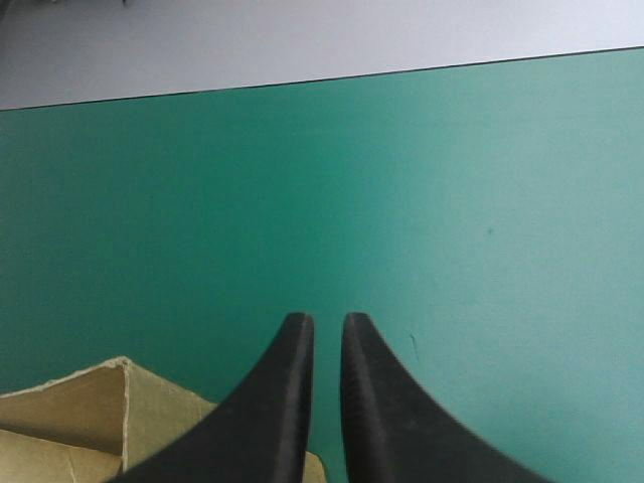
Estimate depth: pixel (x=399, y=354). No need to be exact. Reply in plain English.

The z-distance from the camera to pixel (x=399, y=354) is 327 mm.

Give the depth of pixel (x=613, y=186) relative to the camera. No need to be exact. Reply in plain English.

The picture puts pixel (x=613, y=186) at a depth of 321 mm.

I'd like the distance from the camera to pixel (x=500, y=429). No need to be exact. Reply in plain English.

Along the camera's viewing axis, pixel (x=500, y=429) is 289 mm out.

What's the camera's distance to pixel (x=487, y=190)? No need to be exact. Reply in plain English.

The estimated depth of pixel (x=487, y=190) from the camera is 351 mm.

